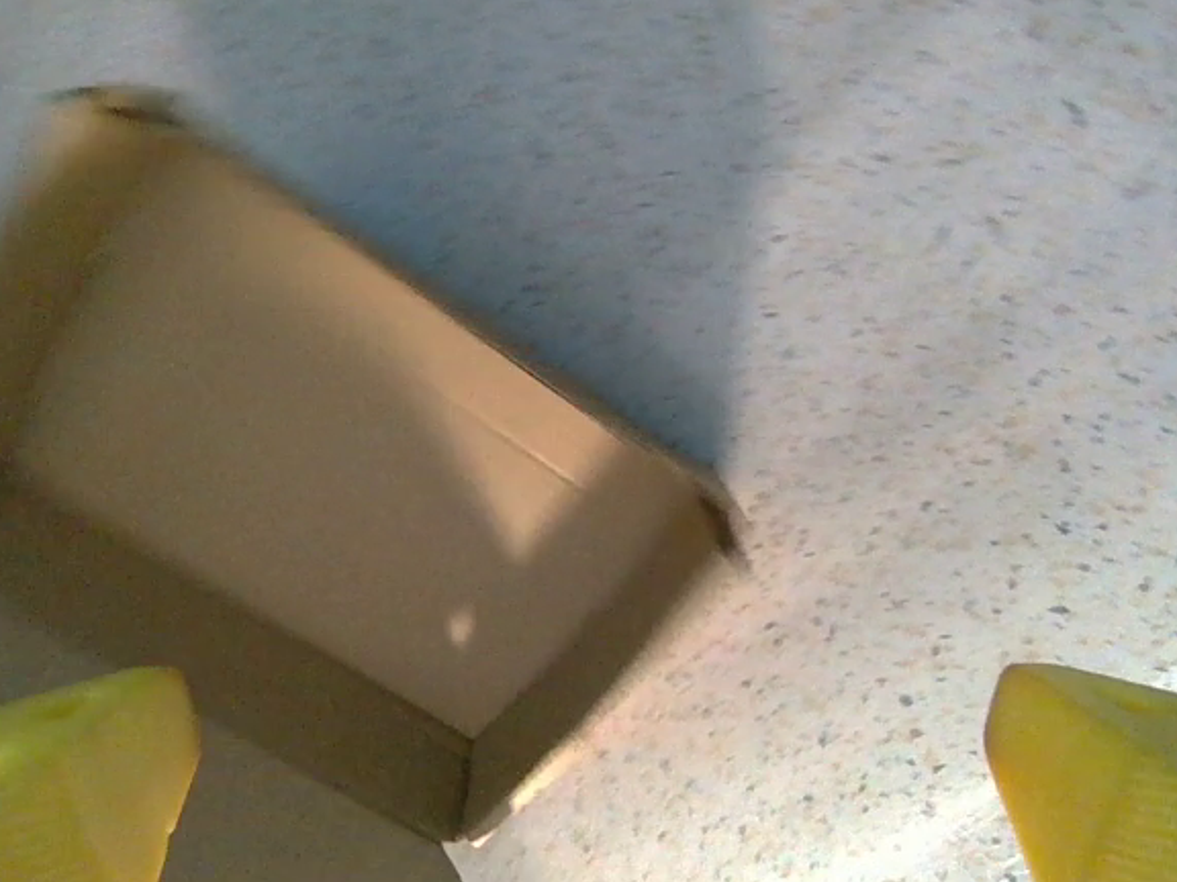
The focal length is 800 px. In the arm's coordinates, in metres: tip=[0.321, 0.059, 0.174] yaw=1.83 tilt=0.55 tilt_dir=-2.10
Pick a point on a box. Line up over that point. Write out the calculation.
Box: at (217, 446)
Spot straight below the gripper: (801, 487)
Error right in the image ~ -0.180 m
Error up in the image ~ 0.012 m
Image right, in the arm's axes = (cos(yaw), sin(yaw)) = (cos(1.83), sin(1.83)) = (-0.256, 0.967)
Image up, in the arm's axes = (-sin(yaw), cos(yaw)) = (-0.967, -0.256)
Move = error right * image right + error up * image up = -0.180 * (-0.256, 0.967) + 0.012 * (-0.967, -0.256) = (0.034, -0.177) m
Target = tip + move = (0.321, 0.059) + (0.034, -0.177) = (0.355, -0.118) m
Length of the move = sqrt(0.034**2 + (-0.177)**2) = 0.180 m
Lined up to begin with (within 0.02 m)? 0.180 >= 0.02, so no
